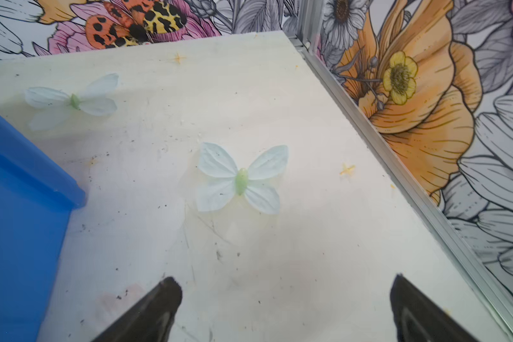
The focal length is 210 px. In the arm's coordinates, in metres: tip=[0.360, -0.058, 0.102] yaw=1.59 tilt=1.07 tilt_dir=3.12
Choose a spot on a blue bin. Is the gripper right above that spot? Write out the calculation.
Blue bin: at (32, 195)
Spot straight below the gripper: (272, 303)
Gap right in the picture ≈ -0.182 m
Gap up in the picture ≈ 0.062 m
Picture right, in the arm's axes = (cos(yaw), sin(yaw)) = (cos(1.59), sin(1.59)) = (-0.019, 1.000)
Picture up, in the arm's axes = (-sin(yaw), cos(yaw)) = (-1.000, -0.019)
Move = gap right · picture right + gap up · picture up = -0.182 · (-0.019, 1.000) + 0.062 · (-1.000, -0.019) = (-0.059, -0.183) m
New position = tip + move = (0.360, -0.058) + (-0.059, -0.183) = (0.301, -0.241) m
Distance to move = √((-0.059)² + (-0.183)²) = 0.192 m
Lined up (within 0.02 m)? 0.192 ≥ 0.02, so no
